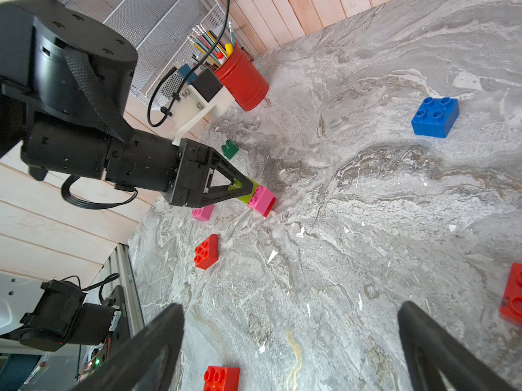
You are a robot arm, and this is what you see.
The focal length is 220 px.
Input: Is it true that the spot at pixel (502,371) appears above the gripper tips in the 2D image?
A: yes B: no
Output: B: no
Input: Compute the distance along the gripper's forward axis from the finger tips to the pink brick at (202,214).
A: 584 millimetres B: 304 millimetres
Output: B: 304 millimetres
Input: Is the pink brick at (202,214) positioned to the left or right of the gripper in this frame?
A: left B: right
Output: A: left
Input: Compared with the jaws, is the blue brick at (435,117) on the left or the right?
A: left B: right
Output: B: right
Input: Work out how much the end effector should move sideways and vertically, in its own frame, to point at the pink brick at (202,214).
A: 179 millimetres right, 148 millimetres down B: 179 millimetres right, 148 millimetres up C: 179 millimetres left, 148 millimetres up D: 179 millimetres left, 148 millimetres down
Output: D: 179 millimetres left, 148 millimetres down
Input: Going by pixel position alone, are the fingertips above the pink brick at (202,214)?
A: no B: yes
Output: A: no
